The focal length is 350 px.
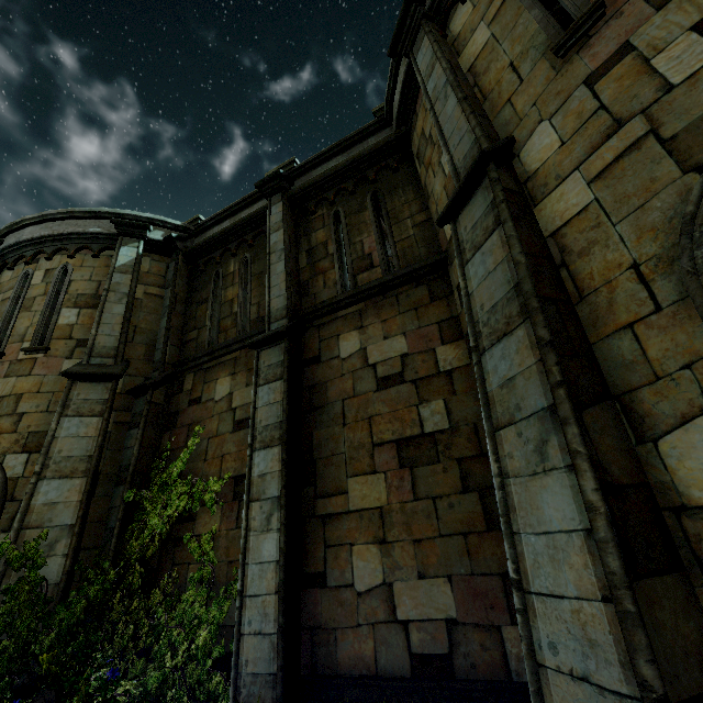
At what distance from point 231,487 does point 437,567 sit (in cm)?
373

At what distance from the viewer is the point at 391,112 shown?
8.00m

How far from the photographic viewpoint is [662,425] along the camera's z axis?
2.51m

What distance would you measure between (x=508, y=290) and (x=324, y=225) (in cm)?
577

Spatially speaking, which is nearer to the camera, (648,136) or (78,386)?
(648,136)

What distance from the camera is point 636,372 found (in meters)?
2.72

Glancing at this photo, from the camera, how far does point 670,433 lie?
247cm

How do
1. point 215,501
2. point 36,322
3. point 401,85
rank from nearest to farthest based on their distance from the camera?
point 215,501
point 401,85
point 36,322

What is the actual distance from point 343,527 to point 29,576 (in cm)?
487

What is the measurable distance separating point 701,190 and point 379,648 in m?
5.33

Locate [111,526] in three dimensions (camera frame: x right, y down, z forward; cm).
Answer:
(-438, 320, 642)

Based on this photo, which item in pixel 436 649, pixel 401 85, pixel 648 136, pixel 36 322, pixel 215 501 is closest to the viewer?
pixel 648 136

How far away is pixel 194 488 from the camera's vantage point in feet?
21.3

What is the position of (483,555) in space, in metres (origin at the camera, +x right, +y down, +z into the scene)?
(1.52, 2.34, 4.04)

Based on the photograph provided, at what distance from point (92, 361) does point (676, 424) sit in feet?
31.2

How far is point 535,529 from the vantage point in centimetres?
260

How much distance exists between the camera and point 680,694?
1.87 metres

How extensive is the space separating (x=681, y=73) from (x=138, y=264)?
10.4 metres

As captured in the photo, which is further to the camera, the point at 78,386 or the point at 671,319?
the point at 78,386

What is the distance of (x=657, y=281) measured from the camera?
106 inches

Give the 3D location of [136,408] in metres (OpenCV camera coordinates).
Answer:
(-4.70, 1.24, 7.70)

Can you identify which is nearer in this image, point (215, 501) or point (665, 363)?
point (665, 363)

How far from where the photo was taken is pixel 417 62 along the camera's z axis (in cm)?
624
